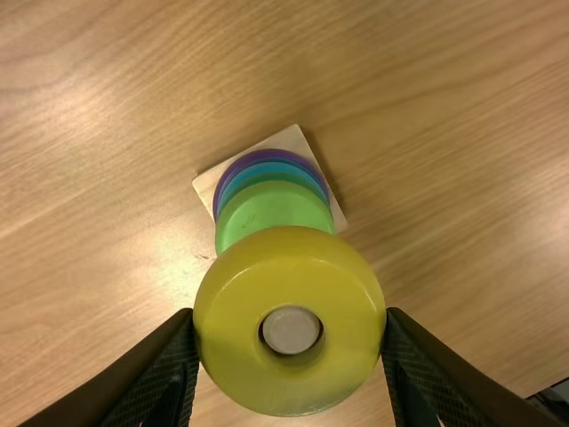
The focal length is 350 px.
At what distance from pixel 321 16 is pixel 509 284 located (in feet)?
0.876

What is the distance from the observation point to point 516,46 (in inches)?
10.23

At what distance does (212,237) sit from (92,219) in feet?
0.293

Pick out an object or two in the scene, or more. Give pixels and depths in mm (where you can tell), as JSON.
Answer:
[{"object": "purple ring", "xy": [268, 154]}, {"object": "peg", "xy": [292, 329], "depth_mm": 84}, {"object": "light green ring", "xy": [271, 209]}, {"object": "yellow ring", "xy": [290, 383]}]

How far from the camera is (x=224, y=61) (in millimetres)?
244

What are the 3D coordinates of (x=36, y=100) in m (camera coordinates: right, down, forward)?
(-0.174, -0.077, 0.238)

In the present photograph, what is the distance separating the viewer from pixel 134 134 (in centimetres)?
24.8

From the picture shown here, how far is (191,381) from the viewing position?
7.6 cm

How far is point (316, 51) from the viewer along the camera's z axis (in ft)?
0.814

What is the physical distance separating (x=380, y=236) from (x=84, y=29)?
0.853ft

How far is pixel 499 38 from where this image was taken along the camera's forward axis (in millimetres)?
258

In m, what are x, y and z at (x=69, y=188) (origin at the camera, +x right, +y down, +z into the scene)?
(-0.159, -0.017, 0.252)

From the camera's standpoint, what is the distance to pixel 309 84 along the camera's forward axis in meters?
0.252

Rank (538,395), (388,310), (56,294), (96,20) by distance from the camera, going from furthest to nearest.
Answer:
(538,395) > (56,294) > (96,20) > (388,310)

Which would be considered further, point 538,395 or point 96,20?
point 538,395

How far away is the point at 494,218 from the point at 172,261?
0.861 feet

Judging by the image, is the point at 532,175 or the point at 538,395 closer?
the point at 532,175

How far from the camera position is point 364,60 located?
0.252 meters
